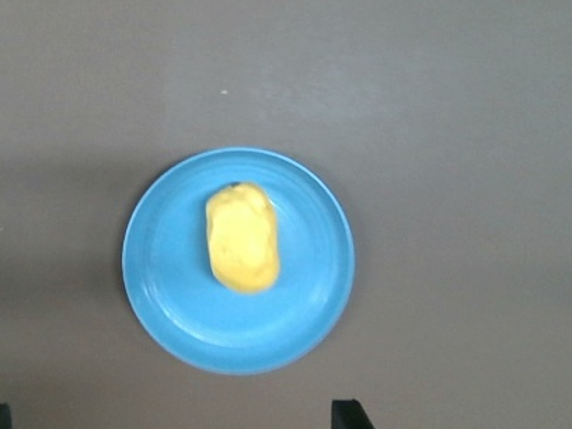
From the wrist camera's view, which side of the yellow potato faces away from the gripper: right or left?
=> right
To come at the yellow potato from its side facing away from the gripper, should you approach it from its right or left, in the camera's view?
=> right
